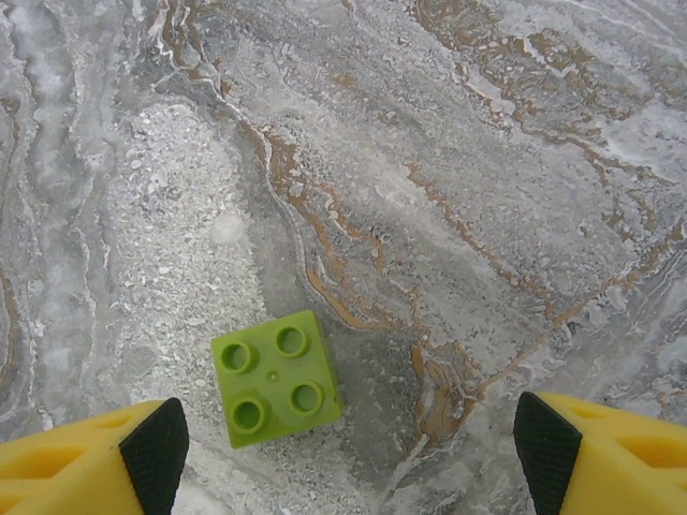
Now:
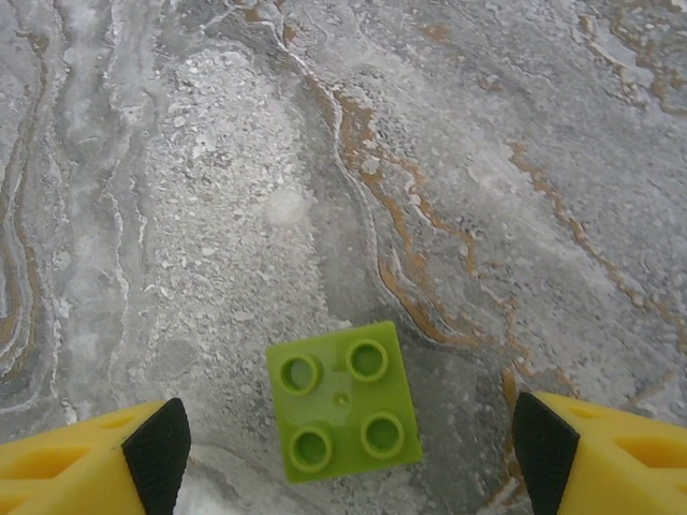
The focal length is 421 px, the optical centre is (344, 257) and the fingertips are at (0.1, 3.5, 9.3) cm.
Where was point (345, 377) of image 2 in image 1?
[274, 357]
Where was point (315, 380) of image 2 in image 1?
[249, 361]
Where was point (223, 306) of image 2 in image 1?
[178, 314]
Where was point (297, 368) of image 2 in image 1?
[236, 354]
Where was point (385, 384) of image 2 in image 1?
[306, 358]
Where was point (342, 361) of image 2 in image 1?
[271, 343]
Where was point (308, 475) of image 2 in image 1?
[247, 438]
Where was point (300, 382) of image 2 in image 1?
[237, 364]
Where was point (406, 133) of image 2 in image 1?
[324, 162]
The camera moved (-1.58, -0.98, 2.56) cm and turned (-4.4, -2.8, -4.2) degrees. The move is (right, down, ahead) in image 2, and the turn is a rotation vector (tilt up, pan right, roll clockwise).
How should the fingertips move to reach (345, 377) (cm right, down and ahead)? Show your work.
Match in image 1: (274, 357)
Lens distortion: small
Without the rotation = (274, 357) rotated by (4.4, 2.8, 4.2) degrees = (290, 318)
Parallax in y = 318 − 377 = -59 px
Pixels from centre = 318 − 257 = 61 px
Depth = (focal length × move down − pixels from centre × move ahead) ÷ parallax = (421 × (-0.98) − 61 × 2.56) ÷ (-59) = (-412.58 − 156.16) ÷ (-59) = -568.74 ÷ (-59) = 9.6 cm
Right of the camera = (x − centre x) × depth ÷ focal length = (345 − 344) × 9.6 ÷ 421 = 0.0 cm
Down from the camera = (y − centre y) × depth ÷ focal length = (377 − 257) × 9.6 ÷ 421 = 2.7 cm
Offset = (right, down, depth) − fingertips = (0.0, 2.7, 9.6) − (0.1, 3.5, 9.3) = (-0.1, -0.8, 0.3) cm
Is that point where the fingertips would close? maybe
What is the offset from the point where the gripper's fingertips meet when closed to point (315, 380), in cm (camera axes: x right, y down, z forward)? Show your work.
Match in image 1: (249, 361)
Lens distortion: small
Without the rotation = (249, 361) rotated by (4.4, 2.8, 4.2) degrees = (266, 320)
Parallax in y = 320 − 380 = -60 px
Pixels from centre = 320 − 257 = 63 px
Depth = (focal length × move down − pixels from centre × move ahead) ÷ parallax = (421 × (-0.98) − 63 × 2.56) ÷ (-60) = (-412.58 − 161.28) ÷ (-60) = -573.86 ÷ (-60) = 9.6 cm
Right of the camera = (x − centre x) × depth ÷ focal length = (315 − 344) × 9.6 ÷ 421 = -0.7 cm
Down from the camera = (y − centre y) × depth ÷ focal length = (380 − 257) × 9.6 ÷ 421 = 2.8 cm
Offset = (right, down, depth) − fingertips = (-0.7, 2.8, 9.6) − (0.1, 3.5, 9.3) = (-0.8, -0.7, 0.3) cm
Is that point where the fingertips would close? maybe
